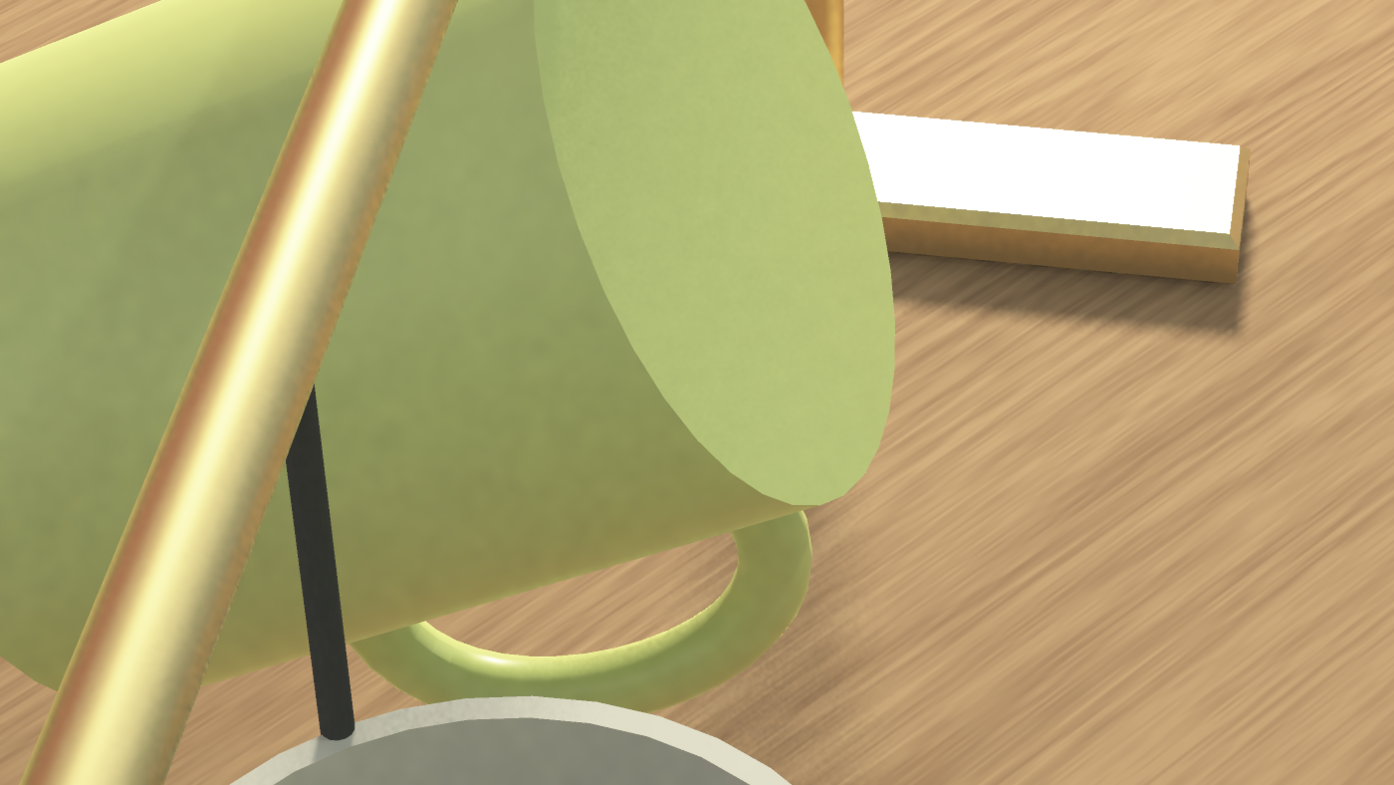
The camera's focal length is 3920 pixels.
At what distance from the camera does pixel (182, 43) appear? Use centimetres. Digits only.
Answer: 47.8
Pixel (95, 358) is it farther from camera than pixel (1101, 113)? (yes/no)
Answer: No.
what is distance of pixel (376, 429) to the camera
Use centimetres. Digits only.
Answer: 46.0
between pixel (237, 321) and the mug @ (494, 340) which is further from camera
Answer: mug @ (494, 340)
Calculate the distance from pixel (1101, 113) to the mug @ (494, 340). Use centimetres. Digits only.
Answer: 32.9
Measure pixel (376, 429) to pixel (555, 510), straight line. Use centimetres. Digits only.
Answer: 2.4
